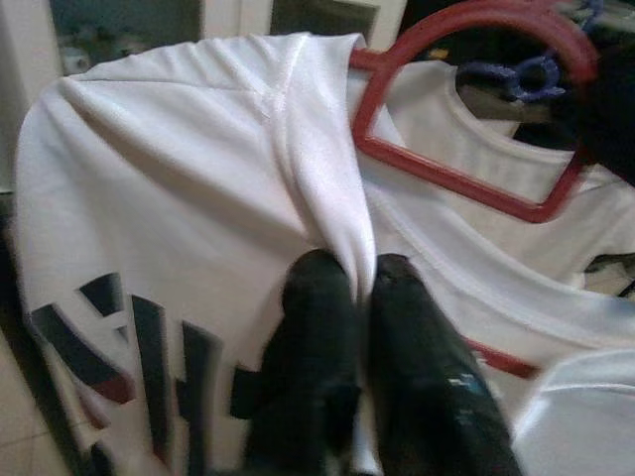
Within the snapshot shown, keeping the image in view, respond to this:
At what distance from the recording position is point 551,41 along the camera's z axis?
124 millimetres

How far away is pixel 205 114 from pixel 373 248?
0.232ft

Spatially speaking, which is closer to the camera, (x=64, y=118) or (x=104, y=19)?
(x=64, y=118)

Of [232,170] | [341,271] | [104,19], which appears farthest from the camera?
[104,19]

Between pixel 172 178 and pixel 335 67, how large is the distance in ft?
0.197

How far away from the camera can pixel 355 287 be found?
80 mm

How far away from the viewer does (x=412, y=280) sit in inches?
3.15

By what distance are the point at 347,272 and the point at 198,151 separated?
0.064 metres

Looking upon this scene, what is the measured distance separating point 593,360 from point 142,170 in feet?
0.556

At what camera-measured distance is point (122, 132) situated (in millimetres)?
133

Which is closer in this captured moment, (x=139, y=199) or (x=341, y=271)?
(x=341, y=271)

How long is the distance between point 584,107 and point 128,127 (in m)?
0.147

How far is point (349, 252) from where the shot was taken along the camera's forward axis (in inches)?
3.34

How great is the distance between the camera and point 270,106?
115 millimetres

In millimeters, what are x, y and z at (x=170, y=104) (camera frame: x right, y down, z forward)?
(-49, -44, 129)

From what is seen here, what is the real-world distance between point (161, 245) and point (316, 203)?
62 millimetres

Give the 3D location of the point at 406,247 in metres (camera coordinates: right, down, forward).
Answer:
(0.030, 0.002, 0.146)

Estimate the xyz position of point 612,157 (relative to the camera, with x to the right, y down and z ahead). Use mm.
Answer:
(92, -27, 127)

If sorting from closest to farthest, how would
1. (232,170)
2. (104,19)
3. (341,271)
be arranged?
1. (341,271)
2. (232,170)
3. (104,19)

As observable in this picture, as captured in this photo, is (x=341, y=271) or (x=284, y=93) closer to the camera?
(x=341, y=271)

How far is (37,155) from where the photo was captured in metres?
0.153

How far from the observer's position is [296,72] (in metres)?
0.120

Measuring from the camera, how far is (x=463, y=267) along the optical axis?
0.150 meters
